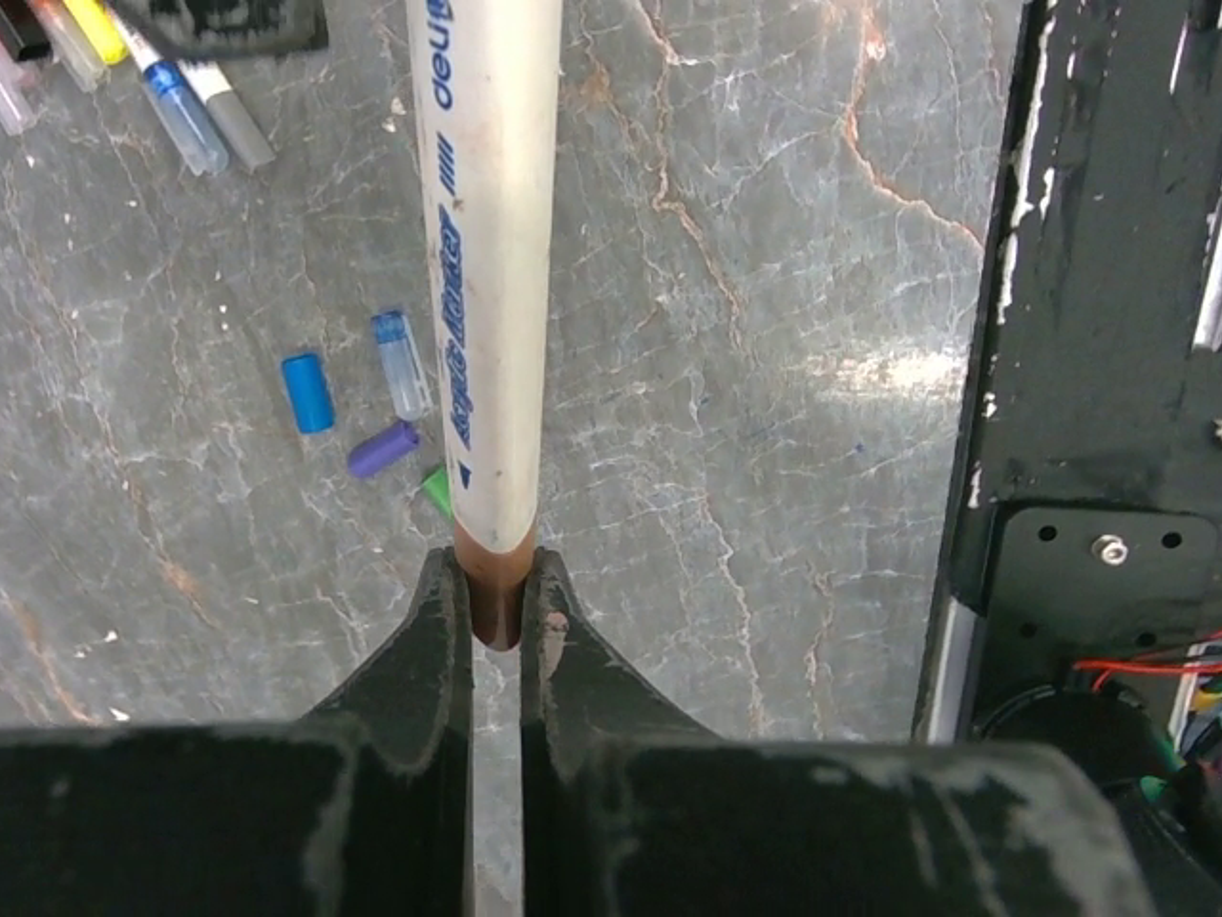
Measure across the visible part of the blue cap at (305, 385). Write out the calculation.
Physical size ≈ 3.2 cm
Edges: (297, 354), (318, 431)
Size in the image = √((318 − 297)² + (431 − 354)²) = 80 px
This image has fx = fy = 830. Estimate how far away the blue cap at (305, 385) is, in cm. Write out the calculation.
Depth = focal length × physical size / size in the image = 830 × 3.2 / 80 = 33.2 cm
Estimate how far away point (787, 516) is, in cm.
32.5
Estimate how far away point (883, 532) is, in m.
0.319
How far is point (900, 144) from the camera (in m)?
0.277
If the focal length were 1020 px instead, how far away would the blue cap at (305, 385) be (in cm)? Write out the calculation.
Depth = focal length × physical size / size in the image = 1020 × 3.2 / 80 = 40.8 cm
